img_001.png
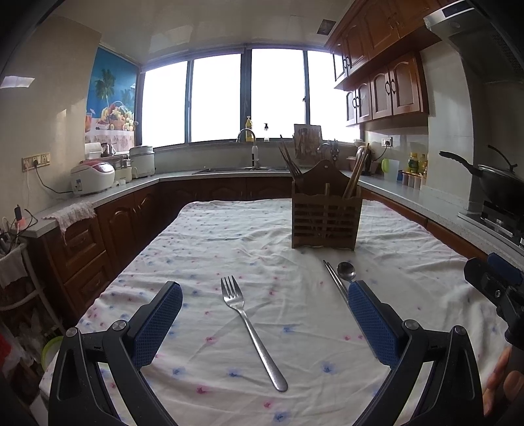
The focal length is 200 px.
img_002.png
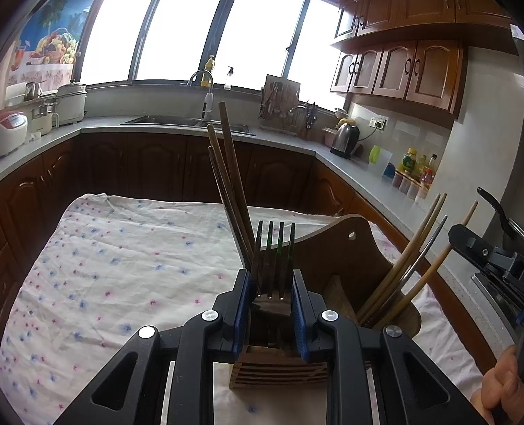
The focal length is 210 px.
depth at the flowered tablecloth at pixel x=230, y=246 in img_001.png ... 0.432 metres
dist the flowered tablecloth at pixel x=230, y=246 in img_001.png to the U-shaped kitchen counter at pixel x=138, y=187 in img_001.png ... 1.097 metres
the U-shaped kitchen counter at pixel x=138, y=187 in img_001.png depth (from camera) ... 1.145 metres
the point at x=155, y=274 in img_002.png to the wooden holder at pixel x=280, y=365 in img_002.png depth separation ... 0.147 metres
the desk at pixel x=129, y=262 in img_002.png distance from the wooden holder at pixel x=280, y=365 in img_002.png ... 0.265 metres
